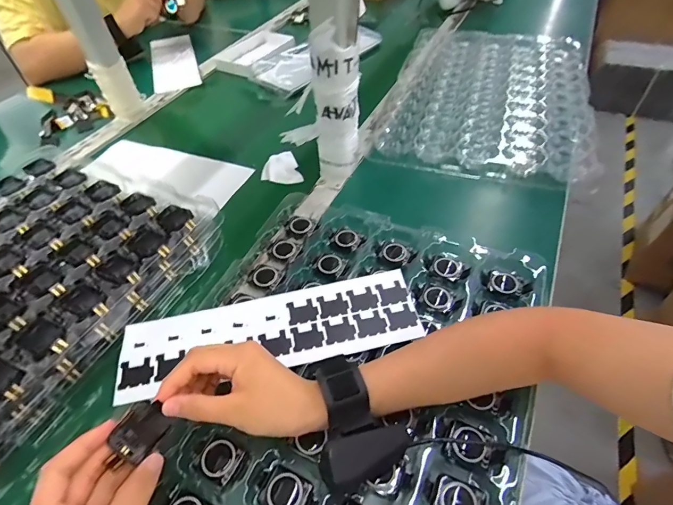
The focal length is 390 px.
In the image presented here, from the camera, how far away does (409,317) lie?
0.40m

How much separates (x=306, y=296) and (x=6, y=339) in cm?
29.3

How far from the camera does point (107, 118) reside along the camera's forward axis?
75.5 centimetres

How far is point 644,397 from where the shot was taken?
0.887 ft

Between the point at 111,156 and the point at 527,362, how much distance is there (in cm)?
70.4

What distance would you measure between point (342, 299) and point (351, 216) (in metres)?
0.14

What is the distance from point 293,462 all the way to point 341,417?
78 mm

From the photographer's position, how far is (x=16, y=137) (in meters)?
0.81

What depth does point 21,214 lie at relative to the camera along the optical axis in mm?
499

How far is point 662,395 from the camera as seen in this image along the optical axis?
262 mm

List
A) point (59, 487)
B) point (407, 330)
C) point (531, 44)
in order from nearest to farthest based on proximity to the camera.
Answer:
1. point (59, 487)
2. point (407, 330)
3. point (531, 44)

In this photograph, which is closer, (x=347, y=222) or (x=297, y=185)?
(x=347, y=222)

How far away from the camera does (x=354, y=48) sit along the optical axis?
1.491 ft

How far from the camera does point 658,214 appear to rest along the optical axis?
1370mm

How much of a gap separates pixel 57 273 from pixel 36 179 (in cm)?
21.3

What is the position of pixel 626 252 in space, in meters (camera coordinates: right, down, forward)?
(1.153, 0.001, 1.513)

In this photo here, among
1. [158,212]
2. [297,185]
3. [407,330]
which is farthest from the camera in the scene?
[297,185]

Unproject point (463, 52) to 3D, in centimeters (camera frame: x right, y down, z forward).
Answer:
(27.0, -42.5, 82.7)

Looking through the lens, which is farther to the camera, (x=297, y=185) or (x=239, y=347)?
(x=297, y=185)

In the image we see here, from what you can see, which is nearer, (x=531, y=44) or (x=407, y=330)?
(x=407, y=330)

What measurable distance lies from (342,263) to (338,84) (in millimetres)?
220

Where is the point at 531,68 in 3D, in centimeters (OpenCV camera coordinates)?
(39.2, -36.8, 77.5)

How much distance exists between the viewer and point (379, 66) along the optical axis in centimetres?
122.2
